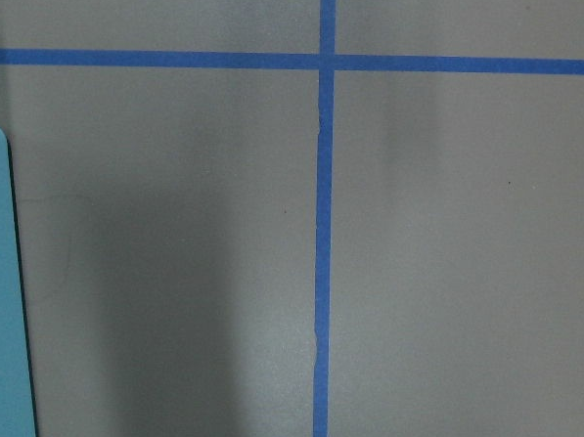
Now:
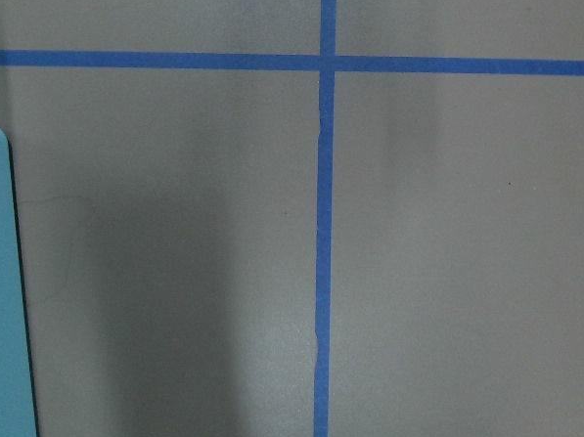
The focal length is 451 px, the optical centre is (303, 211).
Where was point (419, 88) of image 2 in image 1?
[418, 87]
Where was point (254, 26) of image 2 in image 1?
[254, 25]
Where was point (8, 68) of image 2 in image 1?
[7, 67]
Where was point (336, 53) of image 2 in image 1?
[336, 52]
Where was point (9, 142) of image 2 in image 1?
[8, 141]
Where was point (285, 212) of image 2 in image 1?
[284, 211]
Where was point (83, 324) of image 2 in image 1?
[82, 322]
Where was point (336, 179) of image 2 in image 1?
[335, 178]
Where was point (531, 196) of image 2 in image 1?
[531, 196]
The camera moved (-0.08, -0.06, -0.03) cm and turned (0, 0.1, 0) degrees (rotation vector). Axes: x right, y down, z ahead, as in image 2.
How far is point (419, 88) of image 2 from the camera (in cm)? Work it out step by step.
Same point in image 1: (418, 87)
Lens distortion: small
Without the rotation = (418, 87) rotated by (0, -0.1, 0) degrees = (417, 87)
Disparity in x = 417 − 419 = -2 px, too small to triangulate
Estimated depth ≈ 30.1 cm
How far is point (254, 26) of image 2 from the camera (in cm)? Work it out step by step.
Same point in image 1: (254, 25)
Lens distortion: small
Without the rotation = (254, 25) rotated by (0, -0.1, 0) degrees = (253, 25)
Disparity in x = 253 − 254 = -1 px, too small to triangulate
Estimated depth ≈ 29.4 cm
